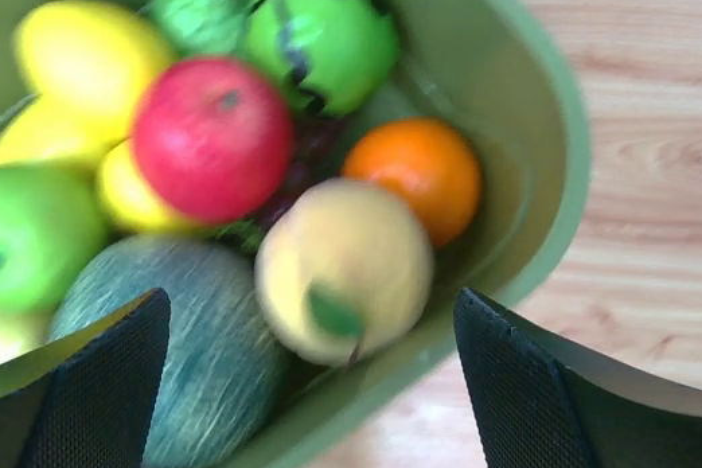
A hand sweeping in sideways from the right side of the frame would come level with which one first, the orange fruit near (x=420, y=159) or the yellow fruit near (x=88, y=53)? the orange fruit
If this image were a map with north pointing up, which of the yellow fruit near (x=88, y=53) or the orange fruit near (x=420, y=159) would lie further north? the yellow fruit
To crop away whatever lies beyond the orange fruit near (x=420, y=159), on the side opposite the yellow fruit near (x=88, y=53), which edge of the image would you trim, right or left? right
